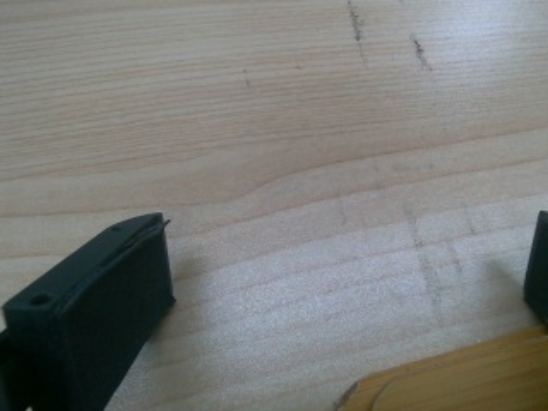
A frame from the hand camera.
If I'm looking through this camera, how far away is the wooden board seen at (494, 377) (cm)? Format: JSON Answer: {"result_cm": 7.9}
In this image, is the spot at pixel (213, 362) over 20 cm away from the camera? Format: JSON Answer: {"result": false}
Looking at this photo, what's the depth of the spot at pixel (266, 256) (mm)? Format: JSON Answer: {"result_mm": 105}
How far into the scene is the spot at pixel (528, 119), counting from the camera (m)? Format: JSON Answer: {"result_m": 0.117}
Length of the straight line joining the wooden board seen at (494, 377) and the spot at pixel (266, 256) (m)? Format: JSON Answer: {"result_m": 0.063}
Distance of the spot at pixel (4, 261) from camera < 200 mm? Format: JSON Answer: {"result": true}
